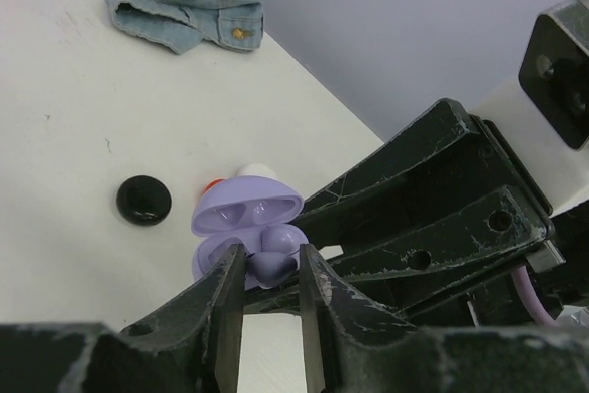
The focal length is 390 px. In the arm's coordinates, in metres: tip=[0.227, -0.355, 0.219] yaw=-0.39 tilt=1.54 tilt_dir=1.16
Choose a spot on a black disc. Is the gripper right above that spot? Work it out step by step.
Black disc: pixel (143, 200)
Spot straight below the gripper: (148, 375)
Offset right in the picture ≈ -0.035 m
Offset up in the picture ≈ 0.140 m
Picture right, in the arm's axes = (cos(yaw), sin(yaw)) = (cos(-0.39), sin(-0.39)) = (0.925, -0.380)
Picture up, in the arm's axes = (-sin(yaw), cos(yaw)) = (0.380, 0.925)
Move = offset right · picture right + offset up · picture up = -0.035 · (0.925, -0.380) + 0.140 · (0.380, 0.925) = (0.021, 0.143) m
New position = tip + move = (0.227, -0.355) + (0.021, 0.143) = (0.248, -0.212) m
Length of the move = √(0.021² + 0.143²) = 0.145 m
Lined up (within 0.02 m)? 0.145 ≥ 0.02, so no
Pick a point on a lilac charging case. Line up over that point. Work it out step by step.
Lilac charging case: pixel (247, 210)
Spot straight below the gripper: (148, 375)
Offset right in the picture ≈ -0.011 m (as if seen from straight overhead; perspective puts the point's pixel right of the landing spot)
Offset up in the picture ≈ 0.016 m
Picture right, in the arm's axes = (cos(yaw), sin(yaw)) = (cos(-0.39), sin(-0.39)) = (0.925, -0.380)
Picture up, in the arm's axes = (-sin(yaw), cos(yaw)) = (0.380, 0.925)
Move = offset right · picture right + offset up · picture up = -0.011 · (0.925, -0.380) + 0.016 · (0.380, 0.925) = (-0.004, 0.019) m
New position = tip + move = (0.227, -0.355) + (-0.004, 0.019) = (0.223, -0.336) m
Length of the move = √((-0.004)² + 0.019²) = 0.019 m
Lined up to begin with (within 0.02 m)? 0.019 < 0.02, so yes
